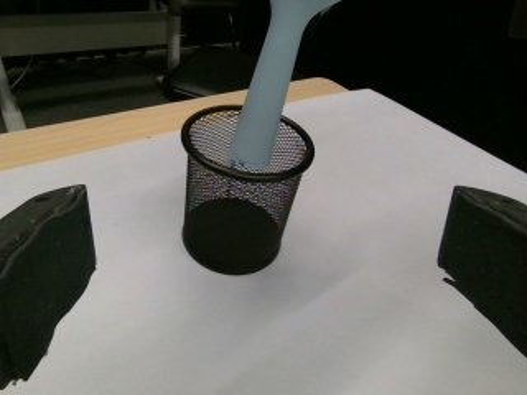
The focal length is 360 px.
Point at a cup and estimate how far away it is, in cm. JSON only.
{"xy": [239, 198], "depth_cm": 22.4}
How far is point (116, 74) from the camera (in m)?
1.90
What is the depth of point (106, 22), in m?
1.48
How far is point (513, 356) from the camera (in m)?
0.26
